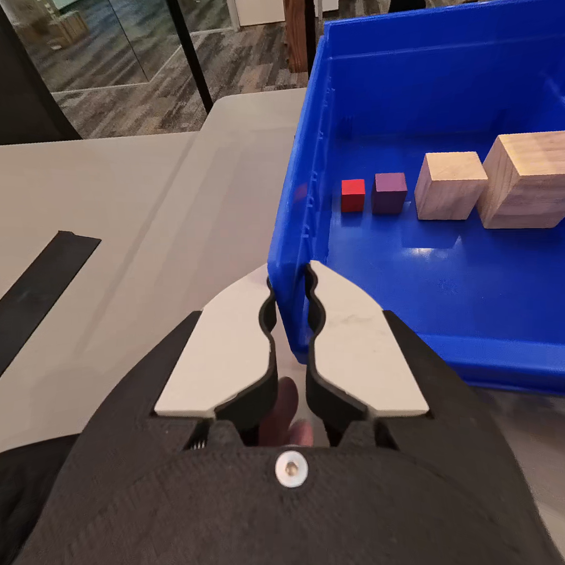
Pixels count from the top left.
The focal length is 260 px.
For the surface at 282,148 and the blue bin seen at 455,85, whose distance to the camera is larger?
surface at 282,148
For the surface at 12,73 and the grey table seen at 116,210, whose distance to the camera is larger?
surface at 12,73
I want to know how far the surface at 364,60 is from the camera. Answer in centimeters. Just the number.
25.3
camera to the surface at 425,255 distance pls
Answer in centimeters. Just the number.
20.8
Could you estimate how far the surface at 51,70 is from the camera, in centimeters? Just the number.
313.4
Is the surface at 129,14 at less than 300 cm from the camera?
No
